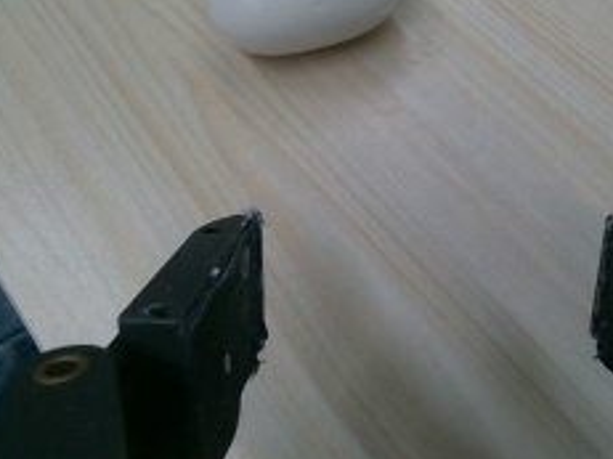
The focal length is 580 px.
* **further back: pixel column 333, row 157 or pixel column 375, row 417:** Pixel column 333, row 157.
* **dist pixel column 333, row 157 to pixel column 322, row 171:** 5 mm.
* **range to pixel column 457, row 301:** 132 mm.
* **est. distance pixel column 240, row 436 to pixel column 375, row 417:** 30 mm.
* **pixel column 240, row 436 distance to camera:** 130 mm.
